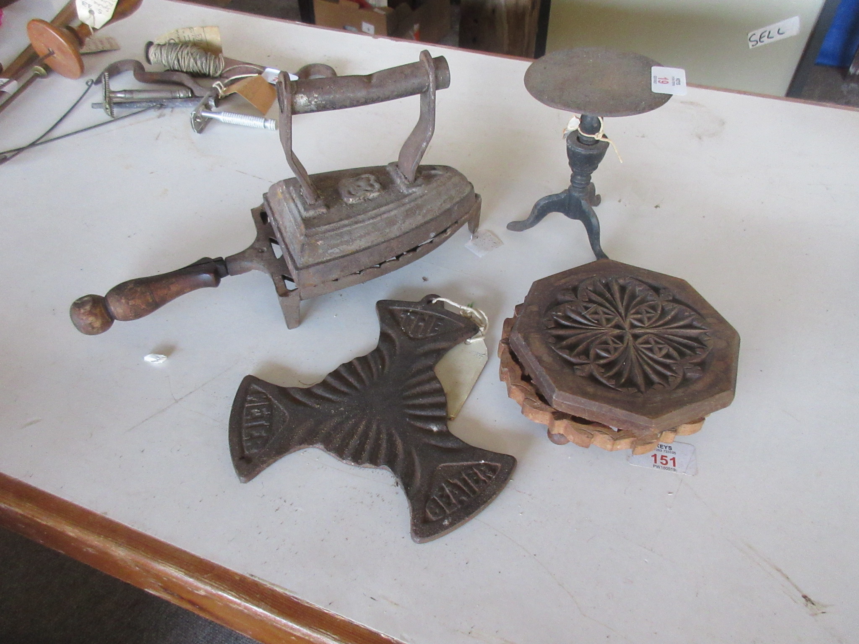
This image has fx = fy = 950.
The true width of the axe-shaped cast iron trivet at pixel (x=381, y=419) is 19.9 cm.
The photo places the axe-shaped cast iron trivet at pixel (x=381, y=419) at a depth of 66.2 cm.
